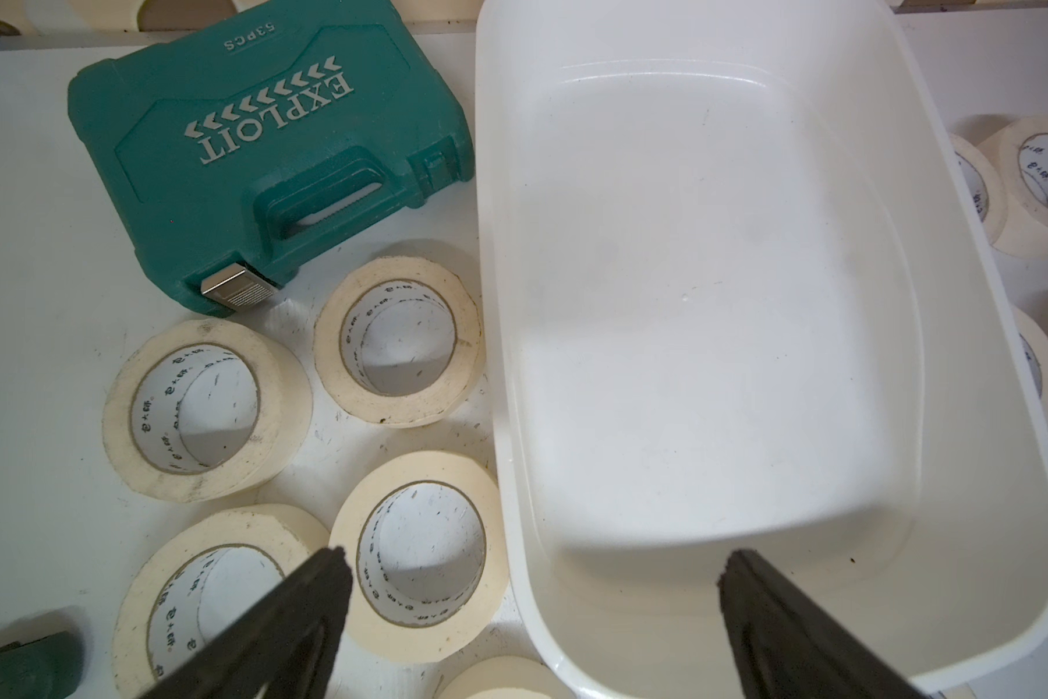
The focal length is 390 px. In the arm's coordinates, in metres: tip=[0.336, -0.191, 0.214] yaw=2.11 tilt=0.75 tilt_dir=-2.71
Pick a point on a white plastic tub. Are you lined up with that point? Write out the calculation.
White plastic tub: pixel (707, 364)
Where the gripper would land if it went straight down: (516, 515)
Error right in the image ≈ 0.158 m
Error up in the image ≈ 0.097 m
Image right, in the arm's axes = (cos(yaw), sin(yaw)) = (cos(2.11), sin(2.11)) = (-0.513, 0.858)
Image up, in the arm's axes = (-sin(yaw), cos(yaw)) = (-0.858, -0.513)
Move = error right × image right + error up × image up = 0.158 × (-0.513, 0.858) + 0.097 × (-0.858, -0.513) = (-0.164, 0.086) m
Target = tip + move = (0.336, -0.191) + (-0.164, 0.086) = (0.172, -0.105) m
Length of the move = √((-0.164)² + 0.086²) = 0.185 m
Lined up (within 0.02 m)? 0.185 ≥ 0.02, so no
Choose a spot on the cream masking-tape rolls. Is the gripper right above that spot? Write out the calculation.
Cream masking-tape rolls: pixel (397, 337)
Where the gripper would land if it went straight down: (516, 515)
Error right in the image ≈ -0.092 m
Error up in the image ≈ 0.115 m
Image right, in the arm's axes = (cos(yaw), sin(yaw)) = (cos(2.11), sin(2.11)) = (-0.513, 0.858)
Image up, in the arm's axes = (-sin(yaw), cos(yaw)) = (-0.858, -0.513)
Move = error right × image right + error up × image up = -0.092 × (-0.513, 0.858) + 0.115 × (-0.858, -0.513) = (-0.051, -0.138) m
Target = tip + move = (0.336, -0.191) + (-0.051, -0.138) = (0.285, -0.329) m
Length of the move = √((-0.051)² + (-0.138)²) = 0.147 m
Lined up (within 0.02 m)? 0.147 ≥ 0.02, so no
